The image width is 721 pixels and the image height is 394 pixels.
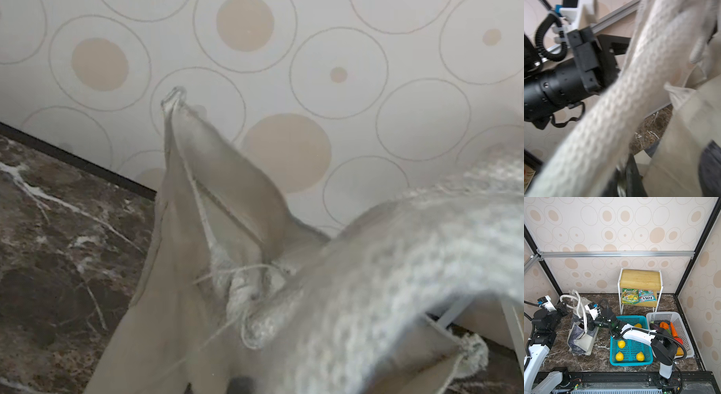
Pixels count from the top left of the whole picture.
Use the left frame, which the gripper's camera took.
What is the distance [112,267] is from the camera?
0.520 metres

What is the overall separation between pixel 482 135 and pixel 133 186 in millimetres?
399

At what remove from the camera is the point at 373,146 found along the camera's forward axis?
60.3 cm

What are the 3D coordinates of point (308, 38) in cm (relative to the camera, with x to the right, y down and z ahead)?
(4.8, -15.3, 52.3)

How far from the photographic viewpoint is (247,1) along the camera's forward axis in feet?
1.639

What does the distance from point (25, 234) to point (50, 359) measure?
112 mm

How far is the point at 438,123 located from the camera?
0.582 meters

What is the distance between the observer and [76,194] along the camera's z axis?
0.552 m

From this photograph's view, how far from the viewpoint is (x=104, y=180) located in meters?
0.583

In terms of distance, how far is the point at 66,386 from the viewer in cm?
43.4

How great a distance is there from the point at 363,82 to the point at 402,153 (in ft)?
0.333

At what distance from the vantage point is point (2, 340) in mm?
431

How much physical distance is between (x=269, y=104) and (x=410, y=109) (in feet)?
0.509

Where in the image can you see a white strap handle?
(471,253)

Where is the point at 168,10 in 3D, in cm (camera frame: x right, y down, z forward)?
(-9.3, -17.4, 50.8)
